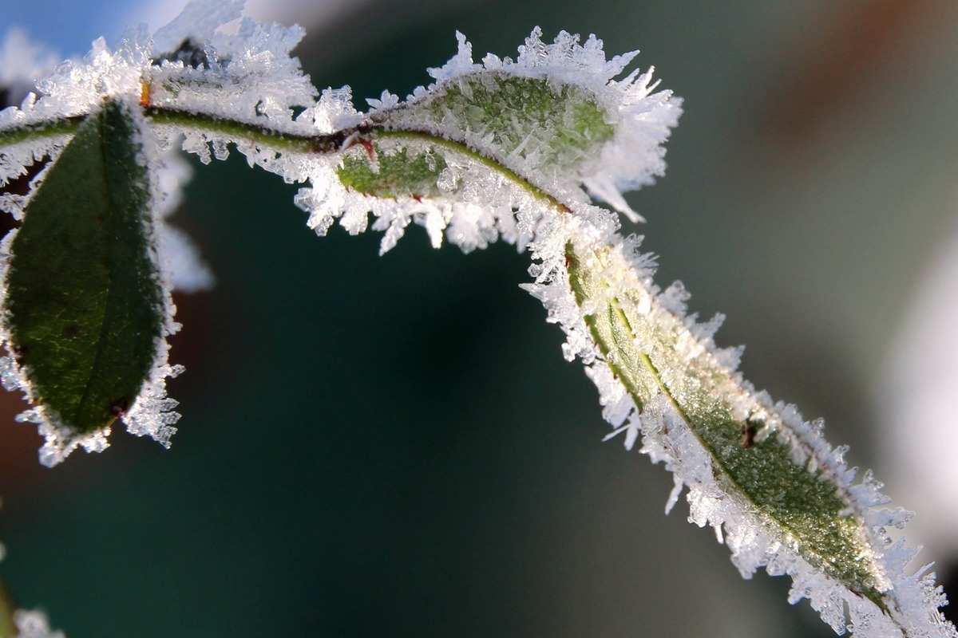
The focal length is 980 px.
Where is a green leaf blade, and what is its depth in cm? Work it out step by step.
Pixel: (730, 436)
Edge pixels: (566, 247), (885, 612)
Apparent size = sqrt((885 - 566)**2 + (612 - 247)**2) = 485 px
Real size ~ 2.5 cm
Depth = focal length * real size / apparent size = 980 * 2.5 / 485 = 5.1 cm
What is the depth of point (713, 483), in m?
0.052
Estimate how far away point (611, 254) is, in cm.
5.2
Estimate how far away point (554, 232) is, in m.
0.054
